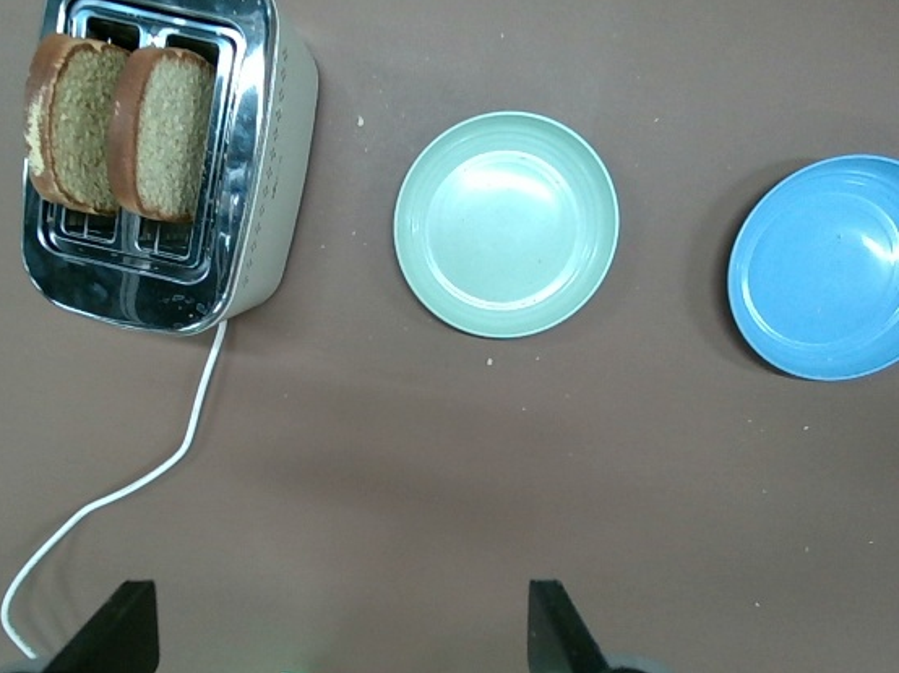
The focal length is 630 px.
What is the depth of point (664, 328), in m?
0.589
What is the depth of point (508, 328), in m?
0.582
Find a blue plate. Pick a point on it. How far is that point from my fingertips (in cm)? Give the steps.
Where the fingertips would meet: at (345, 592), depth ≈ 16.4 cm
Blue plate: at (823, 270), depth ≈ 56.2 cm
Ahead = object depth - fingertip depth = 56.2 - 16.4 = 39.8 cm
Right of the fingertips ≈ 40.6 cm
Down from the fingertips ≈ -13.9 cm
Distance = √(ahead² + right² + down²) = √(39.8² + 40.6² + (-13.9)²) = 58.5 cm
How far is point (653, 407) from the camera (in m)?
0.605
